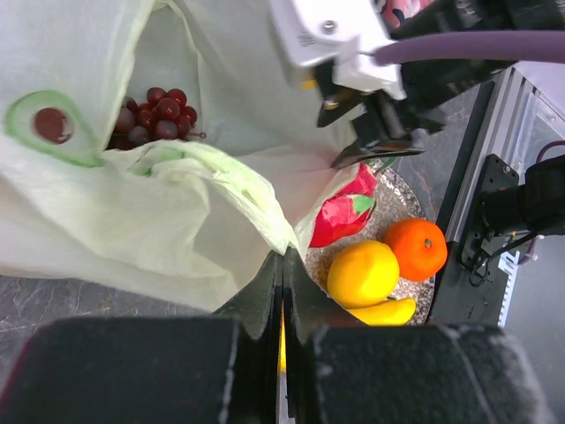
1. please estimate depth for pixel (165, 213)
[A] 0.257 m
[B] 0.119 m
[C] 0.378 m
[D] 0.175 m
D
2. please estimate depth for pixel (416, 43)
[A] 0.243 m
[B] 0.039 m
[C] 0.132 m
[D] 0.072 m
C
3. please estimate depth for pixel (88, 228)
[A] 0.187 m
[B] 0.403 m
A
